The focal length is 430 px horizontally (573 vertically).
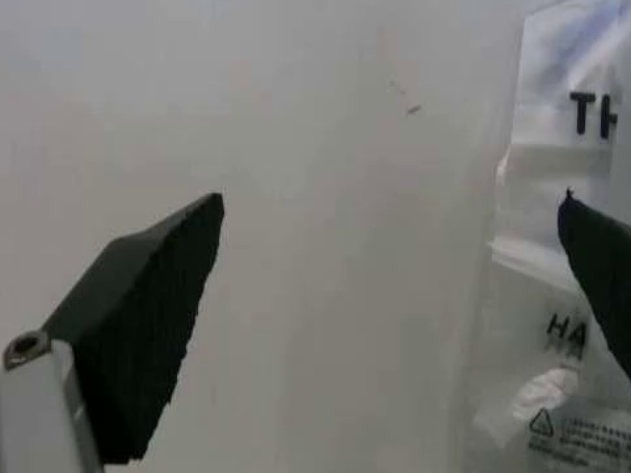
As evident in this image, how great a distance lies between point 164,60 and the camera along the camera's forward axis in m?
0.377

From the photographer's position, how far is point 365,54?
35.7 centimetres

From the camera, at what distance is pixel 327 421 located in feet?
1.397

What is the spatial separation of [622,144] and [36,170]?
1.636 feet

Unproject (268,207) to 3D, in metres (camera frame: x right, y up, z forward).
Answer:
(-0.042, 0.020, 0.392)

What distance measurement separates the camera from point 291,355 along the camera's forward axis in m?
0.417

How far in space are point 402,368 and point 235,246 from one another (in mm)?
179

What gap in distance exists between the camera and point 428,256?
38.2cm

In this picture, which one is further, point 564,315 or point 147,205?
point 147,205

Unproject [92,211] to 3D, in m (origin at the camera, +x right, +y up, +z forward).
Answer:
(-0.205, 0.018, 0.412)

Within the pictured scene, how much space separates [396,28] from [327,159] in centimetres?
10.3

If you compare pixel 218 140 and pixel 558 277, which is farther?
pixel 218 140

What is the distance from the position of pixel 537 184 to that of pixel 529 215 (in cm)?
1.9

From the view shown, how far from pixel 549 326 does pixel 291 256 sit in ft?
0.731

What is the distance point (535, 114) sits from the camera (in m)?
0.313

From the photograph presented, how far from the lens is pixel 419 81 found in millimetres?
355

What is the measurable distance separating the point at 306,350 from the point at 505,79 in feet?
0.848

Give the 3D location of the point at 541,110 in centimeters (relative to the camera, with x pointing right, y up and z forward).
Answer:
(17.5, 7.3, 31.3)

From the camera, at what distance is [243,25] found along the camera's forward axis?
36.3cm

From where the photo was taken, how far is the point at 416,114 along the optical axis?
1.183 ft
